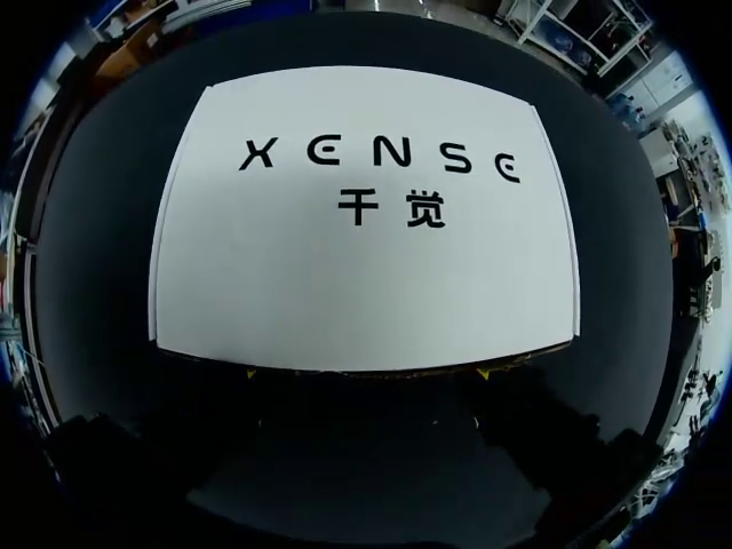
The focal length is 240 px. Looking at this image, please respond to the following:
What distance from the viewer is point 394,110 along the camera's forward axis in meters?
0.084

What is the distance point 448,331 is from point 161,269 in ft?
0.359

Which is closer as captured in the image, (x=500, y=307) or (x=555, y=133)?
(x=500, y=307)

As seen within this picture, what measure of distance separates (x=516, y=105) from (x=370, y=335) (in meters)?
0.136

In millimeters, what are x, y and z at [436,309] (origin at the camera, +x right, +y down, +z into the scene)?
(22, 13, 75)

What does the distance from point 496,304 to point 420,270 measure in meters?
0.032

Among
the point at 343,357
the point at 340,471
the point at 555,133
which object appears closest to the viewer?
the point at 343,357

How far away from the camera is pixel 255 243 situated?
0.073 meters

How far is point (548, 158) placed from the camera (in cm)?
8.8

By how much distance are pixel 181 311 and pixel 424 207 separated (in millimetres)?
96

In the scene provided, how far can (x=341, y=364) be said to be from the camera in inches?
2.83

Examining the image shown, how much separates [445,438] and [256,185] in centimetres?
16.0

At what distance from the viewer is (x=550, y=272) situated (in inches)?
3.20

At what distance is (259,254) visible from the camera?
73 mm

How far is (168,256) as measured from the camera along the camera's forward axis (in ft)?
0.231

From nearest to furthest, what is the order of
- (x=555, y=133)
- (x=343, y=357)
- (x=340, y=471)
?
(x=343, y=357), (x=340, y=471), (x=555, y=133)

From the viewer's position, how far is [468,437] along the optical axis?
0.372 ft

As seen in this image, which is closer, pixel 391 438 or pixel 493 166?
pixel 493 166

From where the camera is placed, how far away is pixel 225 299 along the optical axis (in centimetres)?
7.1

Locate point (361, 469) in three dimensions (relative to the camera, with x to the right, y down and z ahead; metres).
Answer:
(-0.004, 0.119, 0.107)

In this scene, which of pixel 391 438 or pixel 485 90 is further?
pixel 391 438

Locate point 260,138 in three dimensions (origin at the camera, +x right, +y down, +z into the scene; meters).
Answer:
(-0.042, -0.051, 0.078)

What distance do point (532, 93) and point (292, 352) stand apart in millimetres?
288
